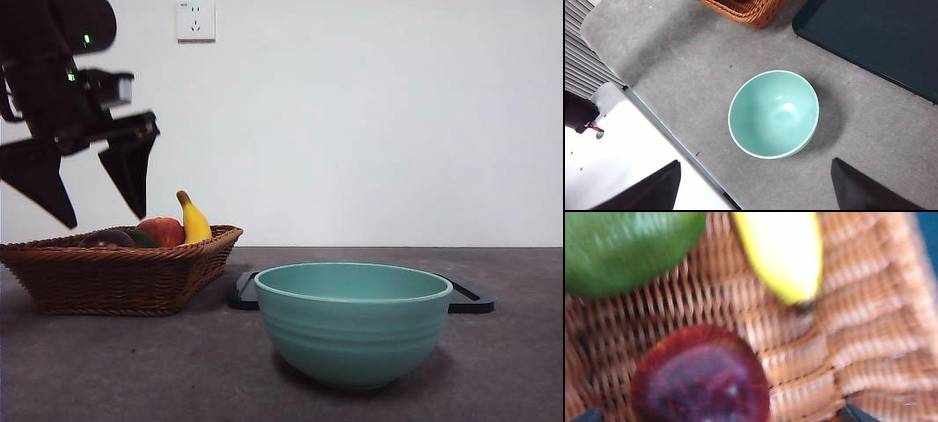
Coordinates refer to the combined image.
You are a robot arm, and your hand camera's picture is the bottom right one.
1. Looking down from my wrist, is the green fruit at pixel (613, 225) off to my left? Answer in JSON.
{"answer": true}
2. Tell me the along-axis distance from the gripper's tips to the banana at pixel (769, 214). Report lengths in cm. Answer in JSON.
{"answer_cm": 8.3}
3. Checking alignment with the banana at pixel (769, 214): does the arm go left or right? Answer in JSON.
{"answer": "right"}
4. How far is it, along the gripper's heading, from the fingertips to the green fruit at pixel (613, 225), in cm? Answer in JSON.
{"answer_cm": 5.6}
